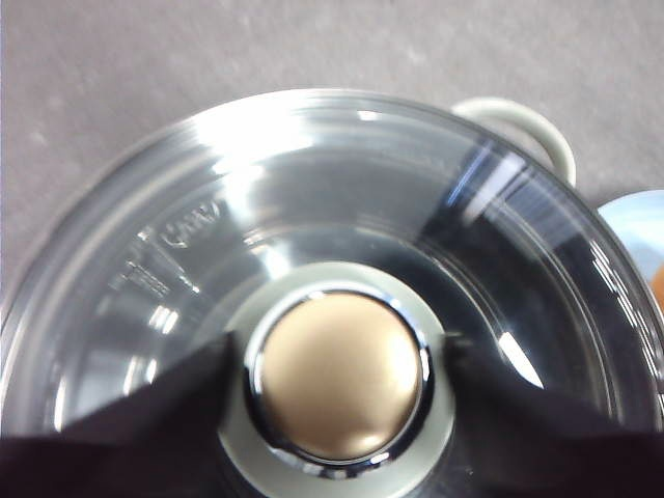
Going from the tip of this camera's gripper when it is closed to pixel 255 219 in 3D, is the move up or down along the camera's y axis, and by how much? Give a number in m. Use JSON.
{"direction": "up", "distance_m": 0.040}

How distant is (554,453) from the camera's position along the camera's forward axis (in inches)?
3.10

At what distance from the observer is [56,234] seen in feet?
0.586

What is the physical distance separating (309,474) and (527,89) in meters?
0.353

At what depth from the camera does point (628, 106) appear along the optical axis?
37.3 centimetres

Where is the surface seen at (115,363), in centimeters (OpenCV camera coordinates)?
(-9.0, 4.6, 19.1)

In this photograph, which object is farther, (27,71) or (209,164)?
(27,71)

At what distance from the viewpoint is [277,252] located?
21.1cm

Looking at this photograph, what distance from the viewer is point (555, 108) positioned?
0.371 meters

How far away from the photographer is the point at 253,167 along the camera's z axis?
0.199 m

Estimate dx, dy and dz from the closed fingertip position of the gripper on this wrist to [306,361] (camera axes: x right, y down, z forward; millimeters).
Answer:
(-8, 1, -17)

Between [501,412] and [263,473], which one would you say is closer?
[501,412]

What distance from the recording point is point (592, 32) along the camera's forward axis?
1.304 ft

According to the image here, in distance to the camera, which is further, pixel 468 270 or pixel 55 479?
pixel 468 270

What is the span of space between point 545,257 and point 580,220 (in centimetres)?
2.0

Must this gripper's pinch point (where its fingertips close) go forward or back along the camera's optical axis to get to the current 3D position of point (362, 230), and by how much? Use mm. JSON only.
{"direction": "forward", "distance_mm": 84}

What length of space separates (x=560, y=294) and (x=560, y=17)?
318mm

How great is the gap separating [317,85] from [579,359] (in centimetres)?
27.7

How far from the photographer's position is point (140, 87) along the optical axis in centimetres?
36.8

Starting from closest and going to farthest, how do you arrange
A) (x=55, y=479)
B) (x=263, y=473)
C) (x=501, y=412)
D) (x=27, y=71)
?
1. (x=55, y=479)
2. (x=501, y=412)
3. (x=263, y=473)
4. (x=27, y=71)

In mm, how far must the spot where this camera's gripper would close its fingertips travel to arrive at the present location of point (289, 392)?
24

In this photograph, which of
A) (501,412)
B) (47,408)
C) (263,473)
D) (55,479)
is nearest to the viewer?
(55,479)

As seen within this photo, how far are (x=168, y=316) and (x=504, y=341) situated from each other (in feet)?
0.475

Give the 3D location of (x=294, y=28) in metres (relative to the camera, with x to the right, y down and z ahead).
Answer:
(-0.038, -0.183, 0.392)

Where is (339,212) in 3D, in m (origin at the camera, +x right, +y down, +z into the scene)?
(0.000, -0.017, 0.214)

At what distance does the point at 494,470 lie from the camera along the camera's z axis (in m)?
0.101

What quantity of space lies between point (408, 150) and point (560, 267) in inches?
3.08
